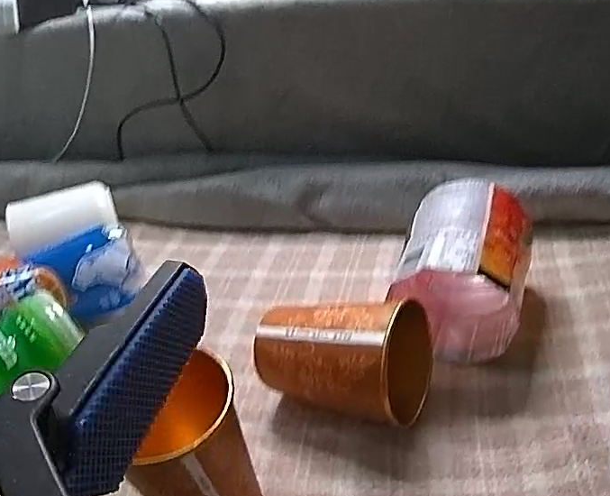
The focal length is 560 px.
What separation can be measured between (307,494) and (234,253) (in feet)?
0.81

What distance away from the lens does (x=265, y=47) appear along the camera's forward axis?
0.47 meters

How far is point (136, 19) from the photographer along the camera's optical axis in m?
0.48

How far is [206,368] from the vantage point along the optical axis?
251mm

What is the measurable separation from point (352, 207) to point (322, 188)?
0.03 m

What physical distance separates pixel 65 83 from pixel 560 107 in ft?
1.63

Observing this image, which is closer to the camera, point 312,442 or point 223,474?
point 223,474

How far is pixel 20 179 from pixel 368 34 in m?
0.40

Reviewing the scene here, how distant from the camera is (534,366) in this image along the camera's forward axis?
1.029ft

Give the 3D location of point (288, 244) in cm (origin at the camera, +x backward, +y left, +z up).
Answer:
(-47.9, 1.4, 0.2)

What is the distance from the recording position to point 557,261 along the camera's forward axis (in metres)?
0.39

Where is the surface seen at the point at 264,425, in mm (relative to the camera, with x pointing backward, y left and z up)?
(-316, 27, -104)

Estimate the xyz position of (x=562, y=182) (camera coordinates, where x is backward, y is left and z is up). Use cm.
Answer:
(-40.6, -20.3, 4.7)

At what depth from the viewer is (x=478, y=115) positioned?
1.485 ft

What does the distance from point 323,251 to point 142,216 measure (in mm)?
193

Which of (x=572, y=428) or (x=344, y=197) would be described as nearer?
(x=572, y=428)

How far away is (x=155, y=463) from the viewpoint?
0.671 feet

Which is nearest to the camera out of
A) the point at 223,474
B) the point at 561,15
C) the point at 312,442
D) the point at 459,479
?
the point at 223,474

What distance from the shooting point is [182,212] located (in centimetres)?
51.6

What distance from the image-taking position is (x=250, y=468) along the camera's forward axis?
0.25 metres

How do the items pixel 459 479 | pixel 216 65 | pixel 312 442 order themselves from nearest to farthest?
pixel 459 479 < pixel 312 442 < pixel 216 65

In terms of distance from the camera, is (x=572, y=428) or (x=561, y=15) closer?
(x=572, y=428)

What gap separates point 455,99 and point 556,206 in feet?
0.42
